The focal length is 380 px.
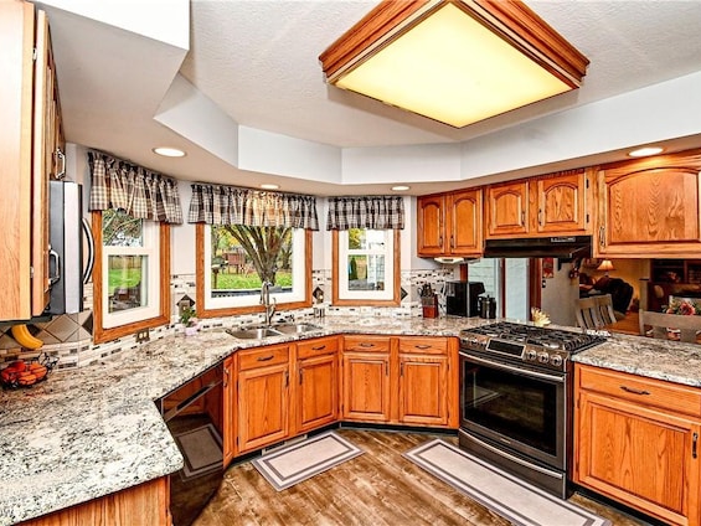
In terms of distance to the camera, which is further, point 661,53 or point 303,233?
point 303,233

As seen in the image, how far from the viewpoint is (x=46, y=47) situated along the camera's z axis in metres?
1.04

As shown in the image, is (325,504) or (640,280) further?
(640,280)

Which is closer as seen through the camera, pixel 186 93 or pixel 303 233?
pixel 186 93

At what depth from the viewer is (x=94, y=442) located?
4.18ft

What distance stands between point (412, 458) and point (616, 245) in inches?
79.0

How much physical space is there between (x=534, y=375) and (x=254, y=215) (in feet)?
8.20

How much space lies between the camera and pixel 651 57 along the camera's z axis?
1805mm

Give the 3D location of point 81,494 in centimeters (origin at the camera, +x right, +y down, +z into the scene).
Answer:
(-73, 62, 101)

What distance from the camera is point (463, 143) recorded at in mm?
3059

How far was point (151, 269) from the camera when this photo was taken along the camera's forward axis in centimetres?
290

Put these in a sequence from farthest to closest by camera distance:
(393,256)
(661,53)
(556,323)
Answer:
(393,256), (556,323), (661,53)

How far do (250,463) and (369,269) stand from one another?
79.7 inches

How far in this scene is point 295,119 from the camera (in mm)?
2491

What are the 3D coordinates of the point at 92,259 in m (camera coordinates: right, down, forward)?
(-1.19, -0.01, 1.73)

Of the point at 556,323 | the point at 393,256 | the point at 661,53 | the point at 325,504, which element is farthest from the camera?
the point at 393,256

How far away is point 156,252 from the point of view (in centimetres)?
291

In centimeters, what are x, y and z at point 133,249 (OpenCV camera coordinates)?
(-157, -9, 272)

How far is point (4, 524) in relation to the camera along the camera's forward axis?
0.92 meters

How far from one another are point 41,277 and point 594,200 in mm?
3024

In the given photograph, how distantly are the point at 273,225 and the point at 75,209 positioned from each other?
2329mm

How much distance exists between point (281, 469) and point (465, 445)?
1.37 metres

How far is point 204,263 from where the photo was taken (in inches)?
127
